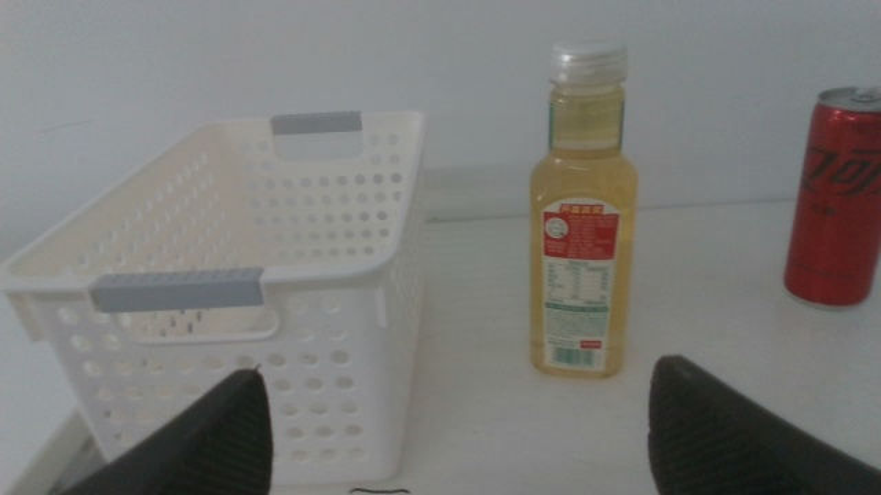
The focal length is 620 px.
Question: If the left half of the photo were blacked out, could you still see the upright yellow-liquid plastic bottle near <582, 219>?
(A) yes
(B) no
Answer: (A) yes

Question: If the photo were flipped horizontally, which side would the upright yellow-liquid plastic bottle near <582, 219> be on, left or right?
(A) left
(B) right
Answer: (A) left

